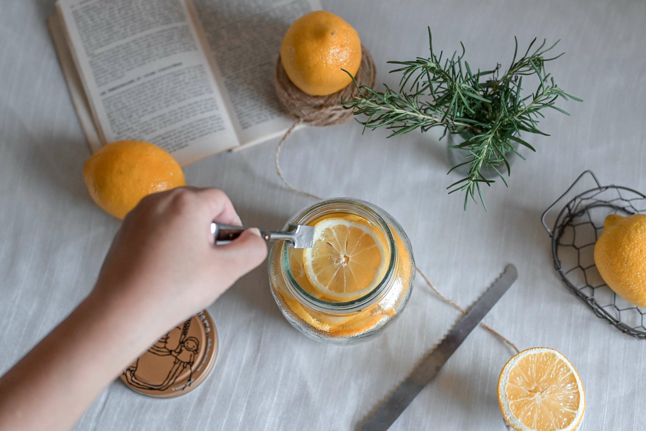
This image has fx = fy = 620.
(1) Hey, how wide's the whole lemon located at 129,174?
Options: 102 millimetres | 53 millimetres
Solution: 53 millimetres
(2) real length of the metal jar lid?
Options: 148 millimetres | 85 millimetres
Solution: 85 millimetres
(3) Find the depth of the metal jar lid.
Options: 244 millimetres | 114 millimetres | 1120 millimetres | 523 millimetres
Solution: 523 millimetres
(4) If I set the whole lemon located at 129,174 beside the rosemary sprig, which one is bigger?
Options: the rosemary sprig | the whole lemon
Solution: the rosemary sprig
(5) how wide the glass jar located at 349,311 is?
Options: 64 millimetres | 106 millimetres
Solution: 106 millimetres
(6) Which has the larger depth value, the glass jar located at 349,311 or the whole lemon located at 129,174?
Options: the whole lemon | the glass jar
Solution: the whole lemon
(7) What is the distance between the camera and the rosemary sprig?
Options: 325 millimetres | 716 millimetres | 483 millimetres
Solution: 483 millimetres
